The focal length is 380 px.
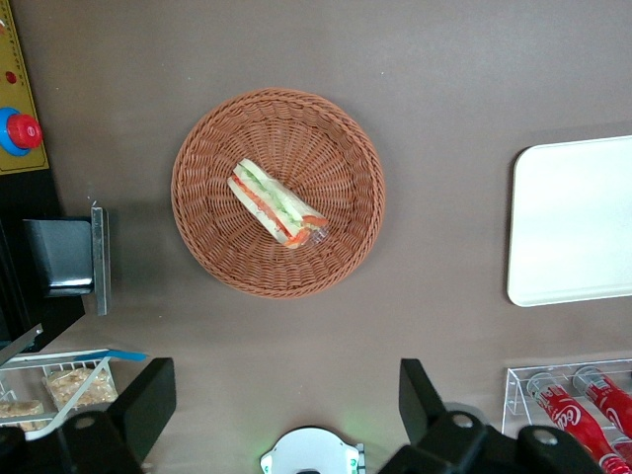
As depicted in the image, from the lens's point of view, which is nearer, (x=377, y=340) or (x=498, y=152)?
(x=498, y=152)

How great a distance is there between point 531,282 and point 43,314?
2.414 ft

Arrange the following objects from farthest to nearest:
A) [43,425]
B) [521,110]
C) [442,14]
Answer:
1. [43,425]
2. [521,110]
3. [442,14]

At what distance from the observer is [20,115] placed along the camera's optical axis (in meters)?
0.47

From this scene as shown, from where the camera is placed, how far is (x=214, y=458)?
2.429ft

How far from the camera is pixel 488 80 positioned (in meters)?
0.54

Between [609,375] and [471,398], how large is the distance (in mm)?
255

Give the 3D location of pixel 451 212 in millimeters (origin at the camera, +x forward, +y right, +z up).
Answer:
(598, 208, 46)

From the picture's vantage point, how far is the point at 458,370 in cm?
69.1

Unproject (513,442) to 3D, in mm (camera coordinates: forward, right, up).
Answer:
(102, 52, -54)

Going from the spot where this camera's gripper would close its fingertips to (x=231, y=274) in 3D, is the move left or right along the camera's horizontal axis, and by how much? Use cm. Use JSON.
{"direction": "left", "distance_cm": 11.7}

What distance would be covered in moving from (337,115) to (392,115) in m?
0.10

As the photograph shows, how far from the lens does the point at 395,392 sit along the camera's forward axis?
70.3cm

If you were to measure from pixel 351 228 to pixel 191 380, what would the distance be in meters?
0.40

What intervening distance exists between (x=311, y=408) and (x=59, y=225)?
51.0 centimetres

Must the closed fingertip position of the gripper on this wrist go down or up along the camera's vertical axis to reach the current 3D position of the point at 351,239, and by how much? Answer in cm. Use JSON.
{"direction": "up", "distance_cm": 5.6}

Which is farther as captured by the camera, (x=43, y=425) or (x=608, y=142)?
(x=43, y=425)

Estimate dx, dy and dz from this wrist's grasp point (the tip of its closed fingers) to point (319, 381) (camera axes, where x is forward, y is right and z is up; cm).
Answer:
(52.7, 1.4, -20.0)

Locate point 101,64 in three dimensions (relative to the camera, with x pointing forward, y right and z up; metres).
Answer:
(0.519, -0.297, 0.242)

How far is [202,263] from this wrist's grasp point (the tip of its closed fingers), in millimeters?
419

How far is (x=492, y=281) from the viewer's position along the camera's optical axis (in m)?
0.64

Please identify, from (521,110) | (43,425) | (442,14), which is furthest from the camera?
(43,425)

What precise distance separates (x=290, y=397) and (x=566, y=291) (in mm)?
514

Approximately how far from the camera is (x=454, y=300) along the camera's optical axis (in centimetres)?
64.6

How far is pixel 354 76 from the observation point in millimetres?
532

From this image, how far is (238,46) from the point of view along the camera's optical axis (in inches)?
20.35
